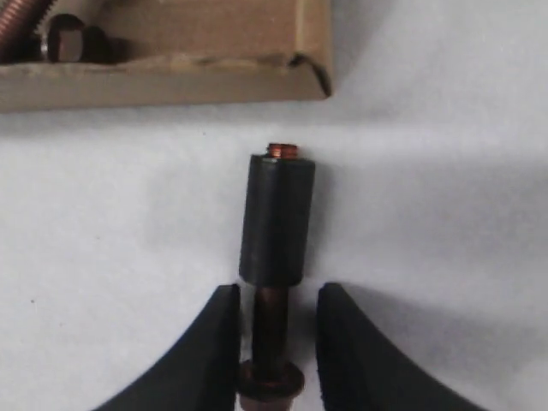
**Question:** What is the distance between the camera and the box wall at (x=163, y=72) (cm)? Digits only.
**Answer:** 8.2

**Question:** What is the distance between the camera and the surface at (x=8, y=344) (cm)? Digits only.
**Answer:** 14.6

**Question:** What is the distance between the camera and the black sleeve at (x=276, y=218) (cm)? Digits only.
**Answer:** 10.6

